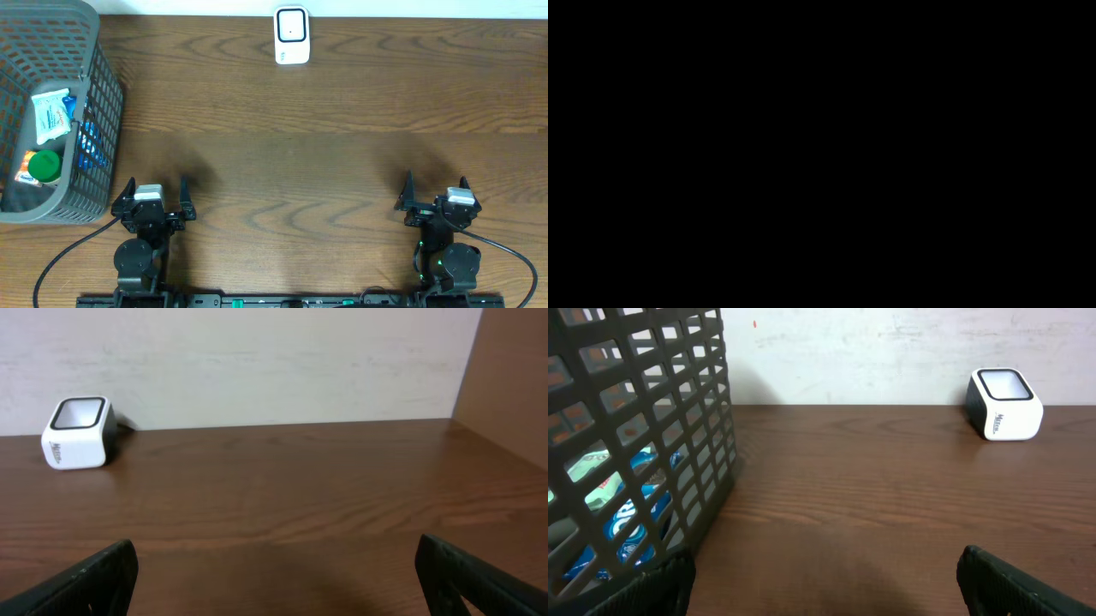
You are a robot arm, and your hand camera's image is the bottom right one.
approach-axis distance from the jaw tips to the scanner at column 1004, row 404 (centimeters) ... 35.1
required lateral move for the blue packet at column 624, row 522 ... left
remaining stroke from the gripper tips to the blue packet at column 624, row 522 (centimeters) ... 7.8
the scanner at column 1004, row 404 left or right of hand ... right
